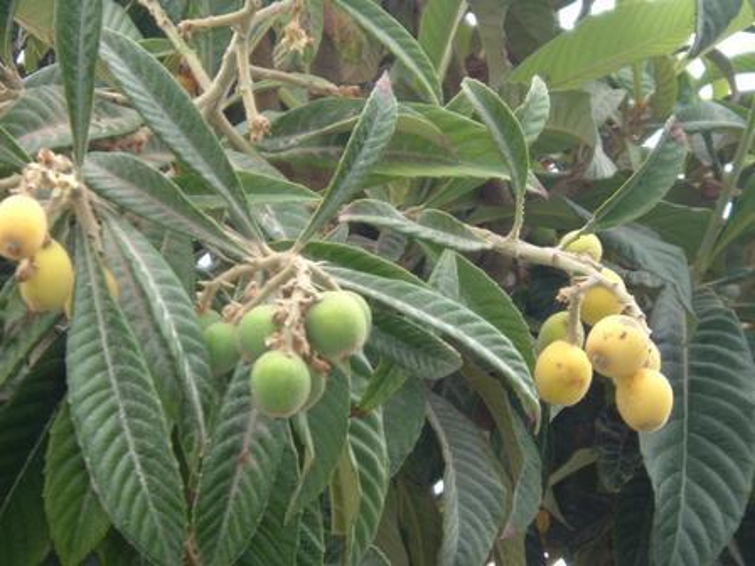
### At what distance from the camera does the ripe yellow fruit near (48, 278) appear in m?
~1.19 meters

### I need to know: is the spot at pixel (735, 378) over 3 meters from the camera?
no

### Can you tell how far the cluster of fruit near (604, 354) is from the camera in m?
~1.33 meters

### What depth would a depth sensor at the camera report for the spot at pixel (607, 351) in m?
~1.33 meters

### Measure the dark green leaf near (164, 327) to the unripe green fruit near (336, 325), straight line. (in m)
~0.09 meters

### From this vantage point, how far off is the unripe green fruit near (336, 325) in m?
~1.16 meters

### Range to the fruit stem near (563, 265) in m?
~1.40 meters

